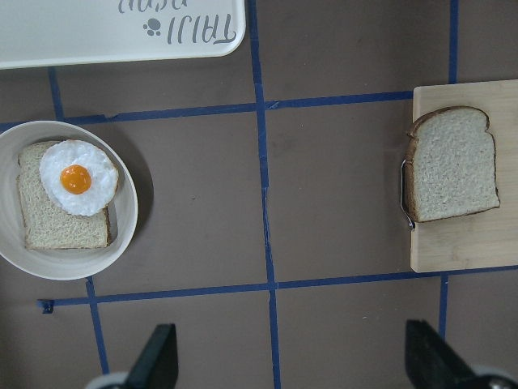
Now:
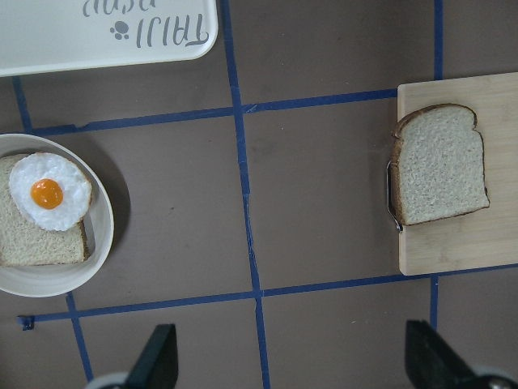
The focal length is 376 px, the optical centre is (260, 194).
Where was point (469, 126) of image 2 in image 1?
[482, 127]
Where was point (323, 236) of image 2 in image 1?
[337, 231]
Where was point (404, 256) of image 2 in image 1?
[415, 253]
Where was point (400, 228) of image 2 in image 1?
[412, 226]
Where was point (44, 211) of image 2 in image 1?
[71, 196]
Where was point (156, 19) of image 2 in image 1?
[187, 17]
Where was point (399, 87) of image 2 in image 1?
[415, 89]
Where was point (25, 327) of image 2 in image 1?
[44, 311]
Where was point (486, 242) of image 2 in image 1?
[495, 242]
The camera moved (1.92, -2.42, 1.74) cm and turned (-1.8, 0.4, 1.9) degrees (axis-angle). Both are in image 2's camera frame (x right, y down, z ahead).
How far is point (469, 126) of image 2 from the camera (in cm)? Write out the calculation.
In image 1: (482, 127)
Lens distortion: small
Corrected for the turn = (482, 127) rotated by (1.8, -0.4, -1.9) degrees = (477, 108)
Parallax in y = 108 - 126 = -18 px
Pixels from centre = 108 - 194 = -86 px
Depth = (focal length · move down - pixels from centre · move ahead) / parallax = (376 · (-2.42) - (-86) · 1.74) / (-18) = (-909.92 - (-149.64)) / (-18) = -760.28 / (-18) = 42.2 cm
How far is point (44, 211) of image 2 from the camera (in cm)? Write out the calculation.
In image 1: (71, 196)
Lens distortion: small
Corrected for the turn = (71, 196) rotated by (1.8, -0.4, -1.9) degrees = (68, 191)
Parallax in x = 68 - 44 = 24 px
Pixels from centre = 68 - 260 = -192 px
Depth = (focal length · move right - pixels from centre · move ahead) / parallax = (376 · 1.92 - (-192) · 1.74) / 24 = (721.92 - (-334.08)) / 24 = 1056 / 24 = 44.0 cm
